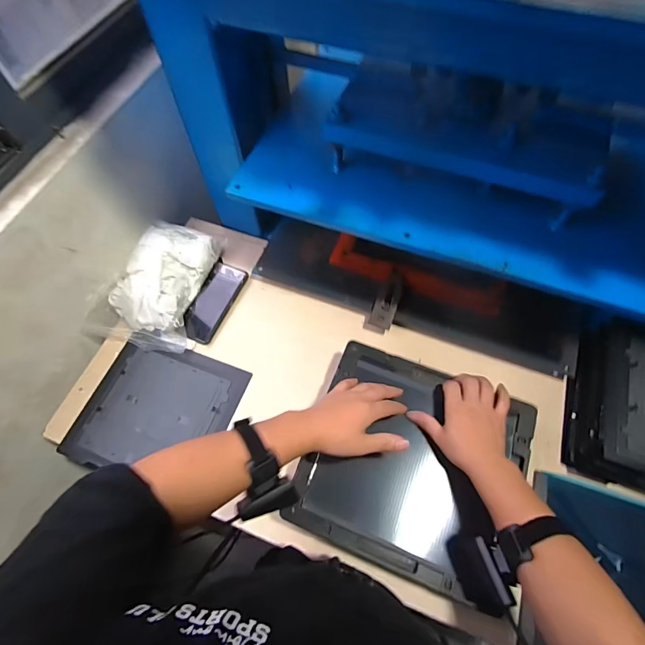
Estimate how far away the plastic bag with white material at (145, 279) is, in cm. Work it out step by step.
Edge pixels: (175, 224), (133, 343)
Actual size across the line of sight: about 22.7 cm
Size in the image = sqrt((175 - 133)^2 + (343 - 224)^2) = 126 px
Focal length: about 380 px
Distance from the camera = focal length * actual size / size in the image = 380 * 22.7 / 126 = 68.5 cm
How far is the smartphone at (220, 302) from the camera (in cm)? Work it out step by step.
Edge pixels: (234, 267), (191, 340)
Actual size across the line of sight: about 15.7 cm
Size in the image = sqrt((234 - 191)^2 + (340 - 267)^2) = 85 px
Distance from the camera = focal length * actual size / size in the image = 380 * 15.7 / 85 = 70.2 cm
